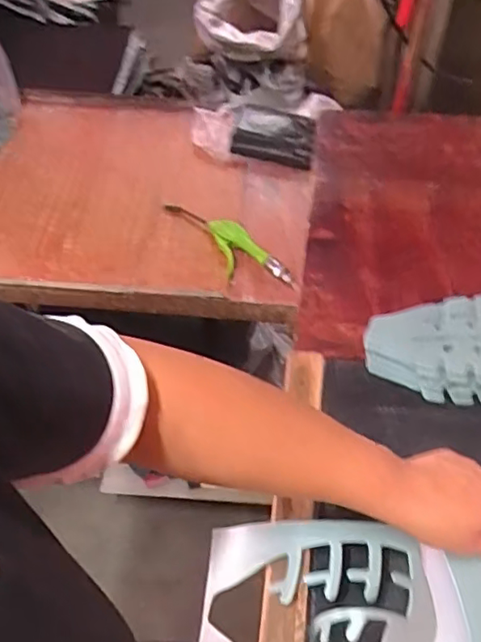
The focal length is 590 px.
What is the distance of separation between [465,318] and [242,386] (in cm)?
30.7

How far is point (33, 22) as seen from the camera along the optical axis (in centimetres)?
245.9

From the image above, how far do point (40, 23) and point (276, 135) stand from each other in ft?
5.486

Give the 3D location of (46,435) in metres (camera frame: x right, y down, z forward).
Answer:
(-0.093, 0.057, 0.285)

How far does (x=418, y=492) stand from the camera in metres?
0.382

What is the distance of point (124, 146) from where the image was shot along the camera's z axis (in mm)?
1180

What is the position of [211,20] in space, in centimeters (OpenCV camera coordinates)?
(-9.2, -100.6, 227.1)

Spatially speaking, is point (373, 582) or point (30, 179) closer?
point (373, 582)

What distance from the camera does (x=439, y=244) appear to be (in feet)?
2.212

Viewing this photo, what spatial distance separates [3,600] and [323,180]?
25.92 inches

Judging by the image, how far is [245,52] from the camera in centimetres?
222.3

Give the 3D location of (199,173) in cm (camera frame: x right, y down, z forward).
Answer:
(-7.0, -25.1, 112.5)

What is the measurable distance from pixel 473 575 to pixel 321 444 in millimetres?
175

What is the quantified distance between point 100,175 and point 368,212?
0.624 m

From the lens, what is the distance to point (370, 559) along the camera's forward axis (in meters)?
0.424

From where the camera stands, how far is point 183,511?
1400 mm

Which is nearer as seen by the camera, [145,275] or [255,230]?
[145,275]

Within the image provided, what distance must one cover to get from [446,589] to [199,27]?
7.508 feet

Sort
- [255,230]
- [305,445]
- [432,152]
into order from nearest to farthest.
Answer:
[305,445], [432,152], [255,230]

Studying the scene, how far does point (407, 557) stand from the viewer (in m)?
0.421

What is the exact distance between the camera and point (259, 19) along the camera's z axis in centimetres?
238.8

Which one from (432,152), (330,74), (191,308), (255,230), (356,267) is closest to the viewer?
(356,267)
